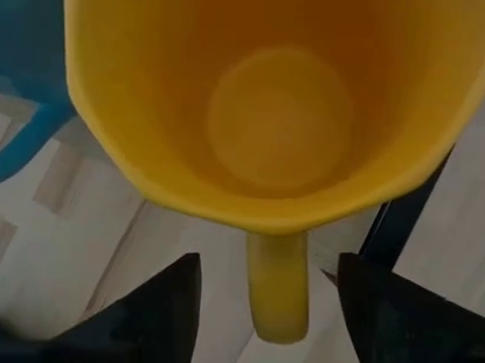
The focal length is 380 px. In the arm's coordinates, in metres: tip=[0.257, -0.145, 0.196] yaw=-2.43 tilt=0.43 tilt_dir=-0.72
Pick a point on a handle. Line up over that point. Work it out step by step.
Handle: at (277, 251)
Spot straight below the gripper: (275, 273)
Error right in the image ≈ 0.001 m
Error up in the image ≈ 0.007 m
Image right, in the arm's axes = (cos(yaw), sin(yaw)) = (cos(-2.43), sin(-2.43)) = (-0.757, -0.653)
Image up, in the arm's axes = (-sin(yaw), cos(yaw)) = (0.653, -0.757)
Move = error right × image right + error up × image up = 0.001 × (-0.757, -0.653) + 0.007 × (0.653, -0.757) = (0.004, -0.006) m
New position = tip + move = (0.257, -0.145) + (0.004, -0.006) = (0.261, -0.151) m
Distance to move = √(0.004² + (-0.006)²) = 0.007 m
Lined up before the move (within 0.02 m)? 0.007 < 0.02, so yes
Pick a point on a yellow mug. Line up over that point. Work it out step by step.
Yellow mug: at (277, 105)
Spot straight below the gripper: (275, 273)
Error right in the image ≈ 0.004 m
Error up in the image ≈ 0.064 m
Image right, in the arm's axes = (cos(yaw), sin(yaw)) = (cos(-2.43), sin(-2.43)) = (-0.757, -0.653)
Image up, in the arm's axes = (-sin(yaw), cos(yaw)) = (0.653, -0.757)
Move = error right × image right + error up × image up = 0.004 × (-0.757, -0.653) + 0.064 × (0.653, -0.757) = (0.039, -0.051) m
New position = tip + move = (0.257, -0.145) + (0.039, -0.051) = (0.296, -0.196) m
Distance to move = √(0.039² + (-0.051)²) = 0.064 m
Lined up before the move (within 0.02 m)? 0.064 ≥ 0.02, so no
